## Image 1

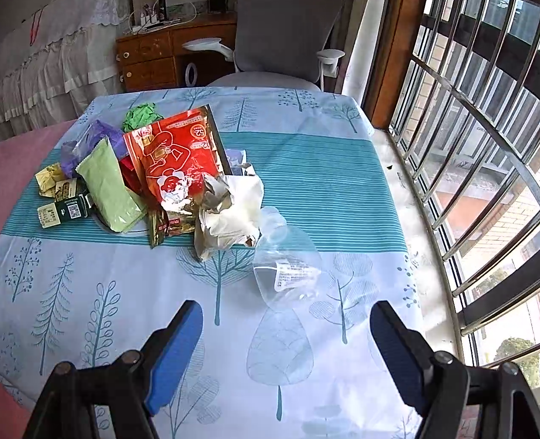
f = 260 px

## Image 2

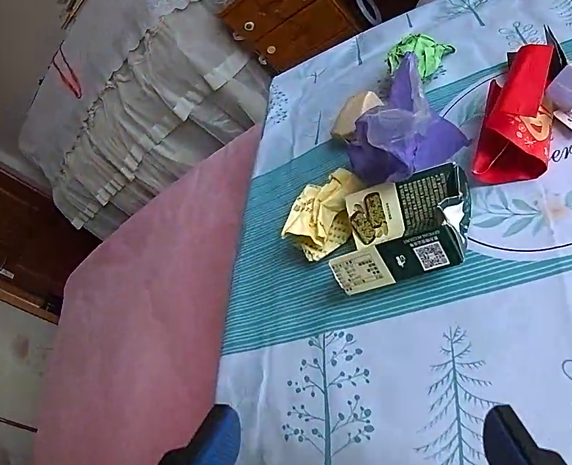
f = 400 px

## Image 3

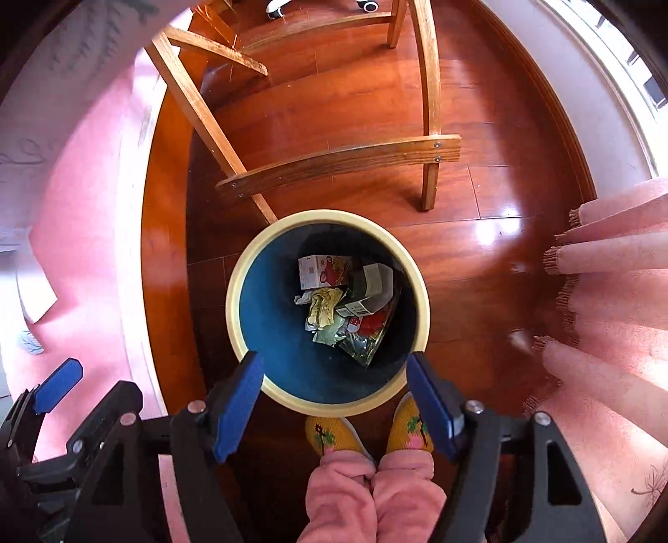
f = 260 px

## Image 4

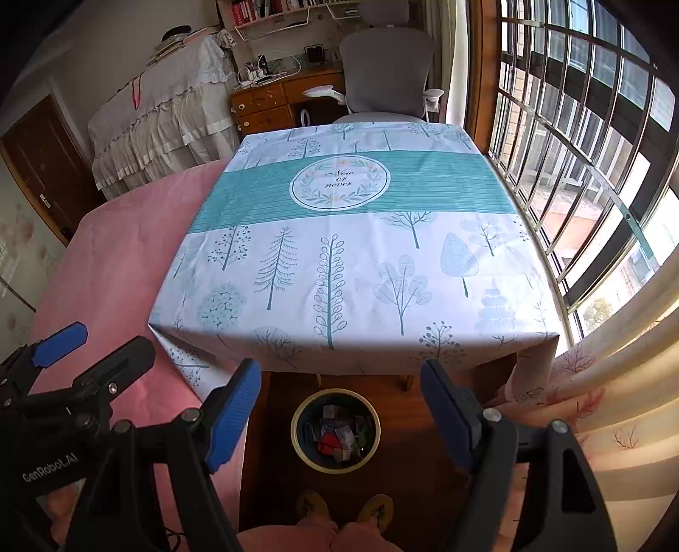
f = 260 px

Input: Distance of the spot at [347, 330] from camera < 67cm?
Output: yep
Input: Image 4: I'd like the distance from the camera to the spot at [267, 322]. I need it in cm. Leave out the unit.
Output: 33.2
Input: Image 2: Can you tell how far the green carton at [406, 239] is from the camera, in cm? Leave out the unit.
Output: 22.4
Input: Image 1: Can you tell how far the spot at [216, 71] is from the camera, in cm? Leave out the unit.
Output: 127.1
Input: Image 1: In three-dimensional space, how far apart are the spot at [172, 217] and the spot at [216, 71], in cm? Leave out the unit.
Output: 131.6
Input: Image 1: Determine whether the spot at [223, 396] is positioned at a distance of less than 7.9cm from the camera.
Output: nope
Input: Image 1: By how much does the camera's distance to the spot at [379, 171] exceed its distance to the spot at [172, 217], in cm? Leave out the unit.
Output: 9.5
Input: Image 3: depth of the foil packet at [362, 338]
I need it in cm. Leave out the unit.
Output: 39.9
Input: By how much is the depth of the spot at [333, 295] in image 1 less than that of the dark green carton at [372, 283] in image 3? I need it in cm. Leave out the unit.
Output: 14.4
